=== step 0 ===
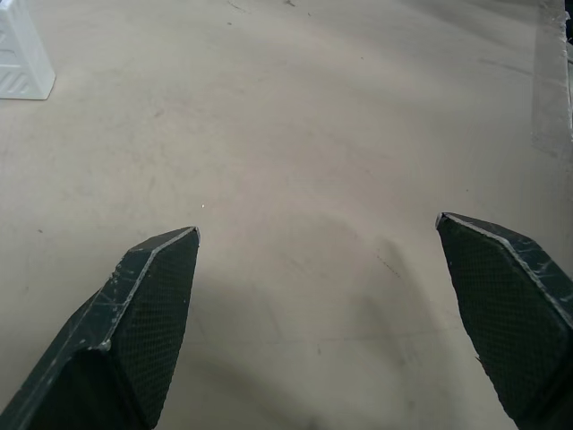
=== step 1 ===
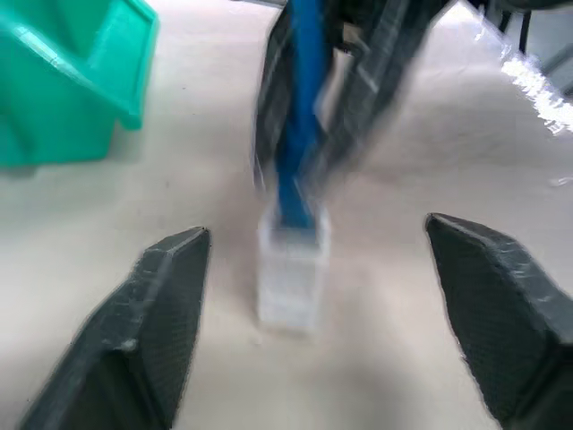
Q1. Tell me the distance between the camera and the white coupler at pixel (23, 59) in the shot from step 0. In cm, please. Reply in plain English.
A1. 13.1 cm.

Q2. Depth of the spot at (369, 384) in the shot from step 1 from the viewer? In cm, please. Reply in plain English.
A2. The depth is 10.0 cm.

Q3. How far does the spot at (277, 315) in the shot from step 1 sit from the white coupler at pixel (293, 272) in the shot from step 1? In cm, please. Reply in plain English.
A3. Looks like 1.7 cm.

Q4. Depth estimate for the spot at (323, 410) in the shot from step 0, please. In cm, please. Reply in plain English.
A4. 9.1 cm, roughly.

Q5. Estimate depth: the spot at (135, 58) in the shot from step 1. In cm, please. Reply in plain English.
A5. Approximately 18.8 cm.

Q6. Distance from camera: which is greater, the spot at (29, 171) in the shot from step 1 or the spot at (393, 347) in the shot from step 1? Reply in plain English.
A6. Farther: the spot at (29, 171) in the shot from step 1

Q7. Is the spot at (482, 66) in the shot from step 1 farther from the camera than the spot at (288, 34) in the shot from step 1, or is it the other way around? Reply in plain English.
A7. The spot at (482, 66) in the shot from step 1 is the more distant one.

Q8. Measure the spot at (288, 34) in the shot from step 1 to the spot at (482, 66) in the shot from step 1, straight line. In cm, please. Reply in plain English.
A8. roughly 22.2 cm

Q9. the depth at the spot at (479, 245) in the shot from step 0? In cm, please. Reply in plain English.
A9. Its depth is about 7.9 cm.

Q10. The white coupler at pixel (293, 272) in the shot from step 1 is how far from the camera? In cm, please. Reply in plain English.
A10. About 10.7 cm.

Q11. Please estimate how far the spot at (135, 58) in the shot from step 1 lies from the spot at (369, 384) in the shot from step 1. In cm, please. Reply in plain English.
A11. approx 19.1 cm

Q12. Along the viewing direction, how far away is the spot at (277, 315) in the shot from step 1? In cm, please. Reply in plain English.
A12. Maybe 11.3 cm.

